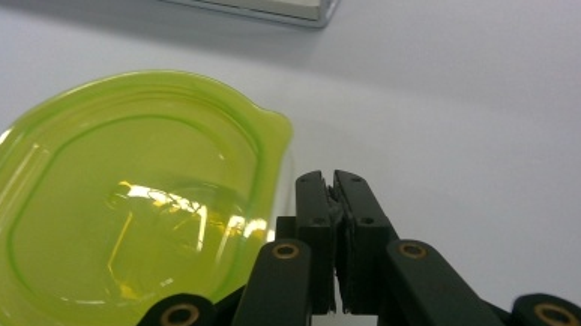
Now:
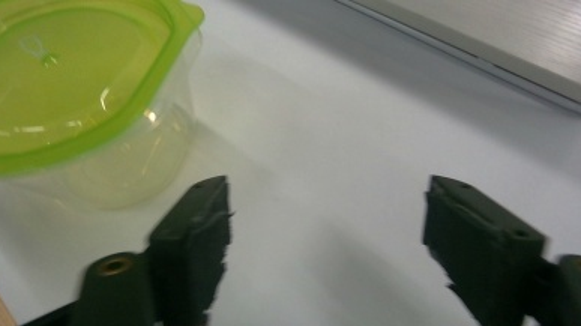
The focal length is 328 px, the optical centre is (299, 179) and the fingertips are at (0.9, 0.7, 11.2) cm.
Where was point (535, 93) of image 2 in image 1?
[285, 22]
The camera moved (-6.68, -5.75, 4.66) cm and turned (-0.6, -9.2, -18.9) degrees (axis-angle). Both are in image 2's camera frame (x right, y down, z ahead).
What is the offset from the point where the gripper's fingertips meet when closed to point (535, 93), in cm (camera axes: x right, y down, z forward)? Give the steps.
Same point in image 1: (285, 22)
Lens distortion: small
Without the rotation = (285, 22) rotated by (0.6, 9.2, 18.9) degrees = (391, 28)
Disparity in x = 391 − 535 = -144 px
Pixels from centre = 391 − 299 = 92 px
Depth = (focal length × move right − pixels from centre × move ahead) / disparity = (328 × (-6.68) − 92 × 4.66) / (-144) = (-2191.04 − 428.72) / (-144) = -2619.76 / (-144) = 18.2 cm
Right of the camera = (x − centre x) × depth / focal length = (535 − 299) × 18.2 / 328 = 13.1 cm
Down from the camera = (y − centre y) × depth / focal length = (93 − 179) × 18.2 / 328 = -4.8 cm
From the fingertips = (right, down, depth) − fingertips = (13.1, -4.8, 18.2) − (0.9, 0.7, 11.2) = (12.2, -5.5, 7.0) cm
Would closing now pinch that exact spot? no
